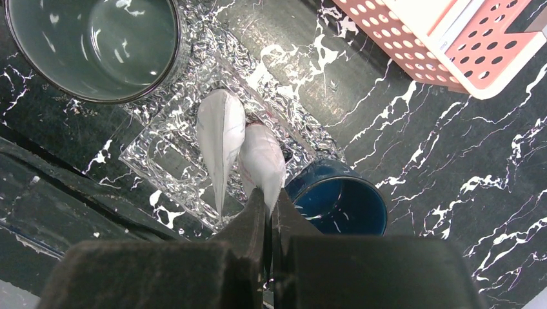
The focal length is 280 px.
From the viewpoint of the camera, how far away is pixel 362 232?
10.03 inches

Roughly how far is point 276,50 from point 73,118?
0.196 meters

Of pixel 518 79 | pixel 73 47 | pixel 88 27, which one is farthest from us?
pixel 518 79

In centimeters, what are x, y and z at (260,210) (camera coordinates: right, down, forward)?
(-0.5, 2.0, 10.8)

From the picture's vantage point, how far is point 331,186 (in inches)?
11.86

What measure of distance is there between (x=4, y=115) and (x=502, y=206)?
1.827ft

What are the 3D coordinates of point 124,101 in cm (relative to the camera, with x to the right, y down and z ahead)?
(-9.2, -3.5, 17.1)

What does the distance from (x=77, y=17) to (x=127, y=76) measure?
0.174 ft

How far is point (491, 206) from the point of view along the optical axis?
35.7 cm

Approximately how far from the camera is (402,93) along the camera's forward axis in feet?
0.962

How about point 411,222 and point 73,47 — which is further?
point 411,222

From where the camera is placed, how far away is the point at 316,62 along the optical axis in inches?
10.63

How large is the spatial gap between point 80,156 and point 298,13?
0.800 ft

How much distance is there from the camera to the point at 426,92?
0.974 feet

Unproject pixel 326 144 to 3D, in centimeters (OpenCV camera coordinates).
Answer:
(5.6, -1.4, 29.6)

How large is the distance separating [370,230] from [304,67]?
16.3 cm

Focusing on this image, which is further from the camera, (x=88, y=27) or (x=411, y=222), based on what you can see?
(x=411, y=222)

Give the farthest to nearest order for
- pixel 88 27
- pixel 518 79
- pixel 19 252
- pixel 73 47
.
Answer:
pixel 518 79, pixel 19 252, pixel 88 27, pixel 73 47

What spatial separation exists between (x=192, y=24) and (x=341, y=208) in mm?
228

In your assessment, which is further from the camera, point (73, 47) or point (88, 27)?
point (88, 27)

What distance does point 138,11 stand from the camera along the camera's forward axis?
234 mm

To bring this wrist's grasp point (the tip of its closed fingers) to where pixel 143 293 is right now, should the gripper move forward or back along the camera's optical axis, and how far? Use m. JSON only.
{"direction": "back", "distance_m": 0.119}

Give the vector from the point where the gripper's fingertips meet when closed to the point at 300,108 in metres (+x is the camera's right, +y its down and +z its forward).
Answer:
(0.034, -0.067, 0.132)

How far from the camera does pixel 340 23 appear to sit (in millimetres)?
263

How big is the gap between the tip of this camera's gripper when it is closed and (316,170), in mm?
93

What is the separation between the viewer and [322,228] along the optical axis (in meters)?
0.297

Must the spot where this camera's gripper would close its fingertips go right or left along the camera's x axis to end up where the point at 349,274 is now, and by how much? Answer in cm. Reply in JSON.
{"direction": "right", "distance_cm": 1.6}
